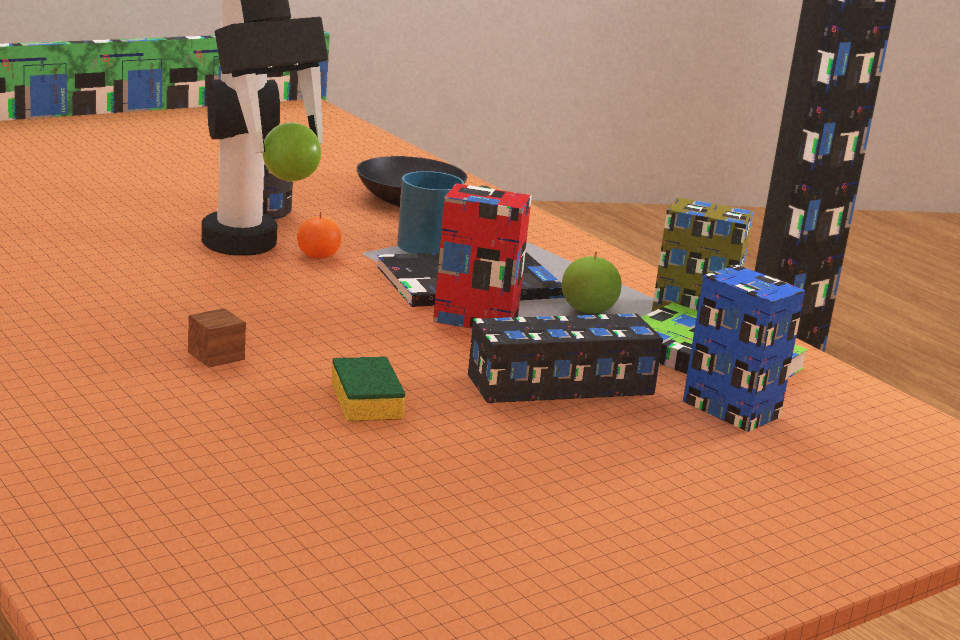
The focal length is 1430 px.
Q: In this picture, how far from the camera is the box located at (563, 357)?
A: about 1.65 m
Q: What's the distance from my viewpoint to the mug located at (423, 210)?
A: about 2.05 m
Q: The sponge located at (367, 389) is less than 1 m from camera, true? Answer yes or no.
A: no
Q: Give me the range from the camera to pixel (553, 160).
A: about 4.85 m
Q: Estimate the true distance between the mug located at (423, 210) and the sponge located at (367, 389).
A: about 0.54 m
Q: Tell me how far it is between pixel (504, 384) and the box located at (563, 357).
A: about 0.08 m
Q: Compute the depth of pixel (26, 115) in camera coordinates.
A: about 2.54 m
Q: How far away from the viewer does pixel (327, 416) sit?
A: about 1.57 m
